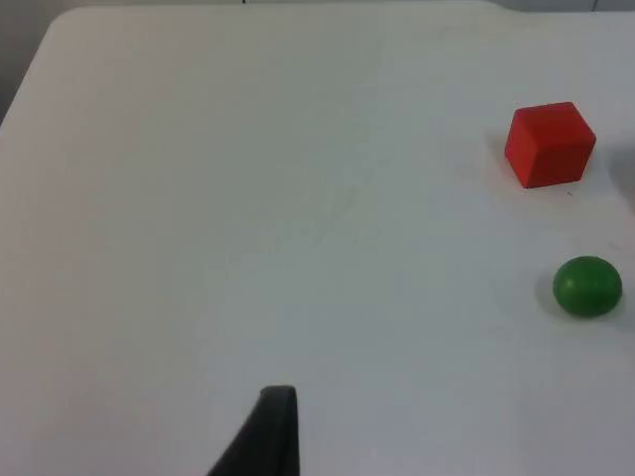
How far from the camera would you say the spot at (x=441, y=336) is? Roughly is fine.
45cm
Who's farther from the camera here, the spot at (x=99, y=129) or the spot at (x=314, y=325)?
the spot at (x=99, y=129)
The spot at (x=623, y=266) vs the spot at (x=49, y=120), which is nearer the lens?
the spot at (x=623, y=266)
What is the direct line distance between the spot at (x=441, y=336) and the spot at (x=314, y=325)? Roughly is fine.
9cm
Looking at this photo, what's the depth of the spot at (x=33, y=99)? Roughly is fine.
64cm
